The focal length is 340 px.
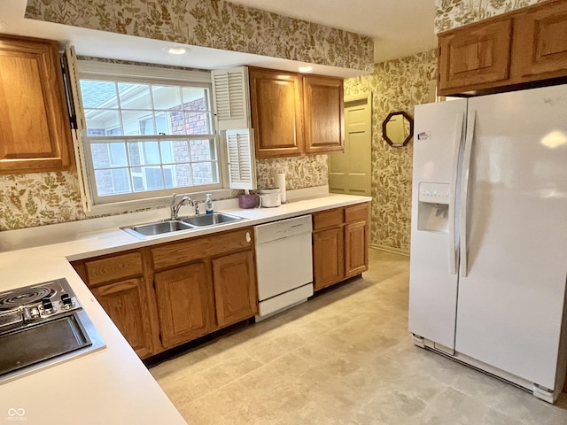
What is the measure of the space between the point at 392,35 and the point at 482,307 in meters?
2.53

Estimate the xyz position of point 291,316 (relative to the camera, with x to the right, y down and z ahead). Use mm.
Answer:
(74, 912, 3020)

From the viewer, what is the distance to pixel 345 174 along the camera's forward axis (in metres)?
4.96

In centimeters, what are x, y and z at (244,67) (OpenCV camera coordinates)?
(-32, -121, 287)

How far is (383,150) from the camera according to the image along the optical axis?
4.45 meters

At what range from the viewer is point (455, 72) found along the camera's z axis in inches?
86.1

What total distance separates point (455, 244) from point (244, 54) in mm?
1986

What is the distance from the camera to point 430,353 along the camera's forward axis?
94.9 inches

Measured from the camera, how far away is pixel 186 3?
224cm

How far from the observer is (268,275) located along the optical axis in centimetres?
289

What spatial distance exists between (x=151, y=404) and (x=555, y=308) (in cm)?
201

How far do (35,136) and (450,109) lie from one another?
246 cm

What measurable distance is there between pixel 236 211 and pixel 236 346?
1.16 meters

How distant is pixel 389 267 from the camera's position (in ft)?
13.4

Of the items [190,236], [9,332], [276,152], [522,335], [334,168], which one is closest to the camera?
[9,332]

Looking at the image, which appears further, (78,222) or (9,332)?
(78,222)

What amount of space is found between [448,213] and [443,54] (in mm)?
1039

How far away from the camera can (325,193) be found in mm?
3994

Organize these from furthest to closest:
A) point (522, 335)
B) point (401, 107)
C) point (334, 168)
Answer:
point (334, 168), point (401, 107), point (522, 335)

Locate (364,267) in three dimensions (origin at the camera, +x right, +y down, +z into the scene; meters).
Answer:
(0.87, 0.60, 3.71)

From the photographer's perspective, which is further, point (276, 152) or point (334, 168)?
point (334, 168)

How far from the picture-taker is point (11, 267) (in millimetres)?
1846

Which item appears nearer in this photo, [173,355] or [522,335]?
[522,335]
